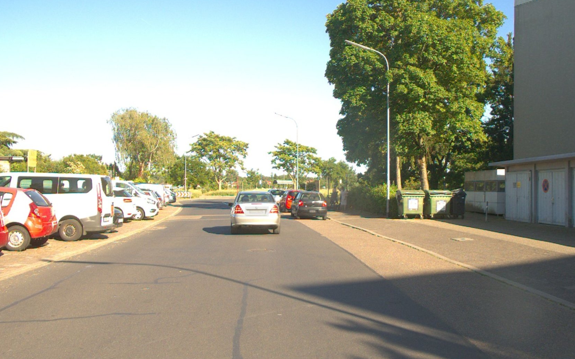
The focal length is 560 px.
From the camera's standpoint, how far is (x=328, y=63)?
3377 centimetres

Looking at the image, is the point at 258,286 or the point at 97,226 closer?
the point at 258,286

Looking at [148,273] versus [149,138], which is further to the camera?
[149,138]

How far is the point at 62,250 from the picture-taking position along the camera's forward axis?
1437 cm

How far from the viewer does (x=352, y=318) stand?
670 cm

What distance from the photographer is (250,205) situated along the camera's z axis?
18013 mm

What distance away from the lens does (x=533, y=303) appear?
778cm

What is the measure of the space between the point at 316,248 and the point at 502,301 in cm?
715

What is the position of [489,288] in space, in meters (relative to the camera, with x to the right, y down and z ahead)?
(3.20, 1.65, 8.89)

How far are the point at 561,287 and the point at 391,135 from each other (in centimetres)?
2386

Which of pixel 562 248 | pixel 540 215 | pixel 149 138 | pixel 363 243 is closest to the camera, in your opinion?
pixel 562 248

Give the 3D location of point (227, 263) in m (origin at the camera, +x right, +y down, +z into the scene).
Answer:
(-1.26, 1.66, 11.65)

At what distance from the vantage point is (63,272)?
10348 mm

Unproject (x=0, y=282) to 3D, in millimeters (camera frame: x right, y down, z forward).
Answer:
(-4797, 1641, 9273)

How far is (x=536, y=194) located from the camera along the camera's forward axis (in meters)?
25.5

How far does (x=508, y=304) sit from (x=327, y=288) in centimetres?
260

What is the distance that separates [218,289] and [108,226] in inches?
395

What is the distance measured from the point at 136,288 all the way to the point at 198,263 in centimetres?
322

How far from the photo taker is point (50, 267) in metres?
11.3

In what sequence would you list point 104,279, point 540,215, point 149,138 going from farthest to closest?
point 149,138, point 540,215, point 104,279

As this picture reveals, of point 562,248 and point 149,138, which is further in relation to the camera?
point 149,138

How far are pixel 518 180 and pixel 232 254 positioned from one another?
61.4 feet

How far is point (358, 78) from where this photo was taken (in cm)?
3605
